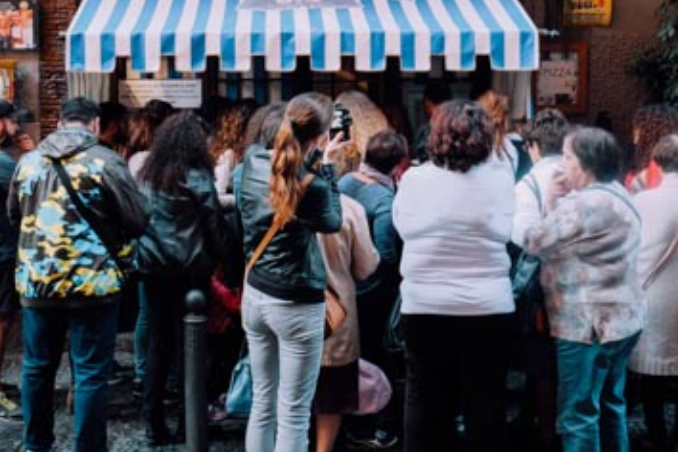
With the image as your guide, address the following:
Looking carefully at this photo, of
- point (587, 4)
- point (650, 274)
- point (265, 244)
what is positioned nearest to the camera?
point (265, 244)

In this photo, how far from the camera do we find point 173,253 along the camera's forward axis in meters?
4.81

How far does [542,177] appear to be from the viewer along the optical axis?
173 inches

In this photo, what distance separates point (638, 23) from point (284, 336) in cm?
478

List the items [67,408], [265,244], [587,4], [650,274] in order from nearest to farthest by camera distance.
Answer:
[265,244] < [650,274] < [67,408] < [587,4]

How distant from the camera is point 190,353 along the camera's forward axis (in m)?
4.42

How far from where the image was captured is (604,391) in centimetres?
429

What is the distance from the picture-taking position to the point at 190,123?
481cm

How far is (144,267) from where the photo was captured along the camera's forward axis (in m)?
4.88

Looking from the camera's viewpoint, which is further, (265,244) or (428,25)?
(428,25)

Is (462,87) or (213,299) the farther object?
(462,87)

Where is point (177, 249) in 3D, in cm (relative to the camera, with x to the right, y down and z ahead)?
(-87, 13, 481)

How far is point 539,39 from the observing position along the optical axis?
21.7 ft

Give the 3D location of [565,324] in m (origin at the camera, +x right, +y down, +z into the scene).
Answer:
(1.01, 0.44, 4.12)

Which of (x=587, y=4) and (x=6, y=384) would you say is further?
(x=587, y=4)

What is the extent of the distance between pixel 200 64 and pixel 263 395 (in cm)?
284

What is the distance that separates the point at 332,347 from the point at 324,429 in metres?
0.48

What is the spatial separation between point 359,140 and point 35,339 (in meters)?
2.88

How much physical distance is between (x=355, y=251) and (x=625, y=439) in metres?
1.52

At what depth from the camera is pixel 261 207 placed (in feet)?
12.7

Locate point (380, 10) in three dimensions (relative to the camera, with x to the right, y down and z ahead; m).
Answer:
(0.29, -1.54, 6.35)

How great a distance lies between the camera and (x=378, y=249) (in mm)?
4710

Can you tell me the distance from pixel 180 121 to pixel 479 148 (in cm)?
175
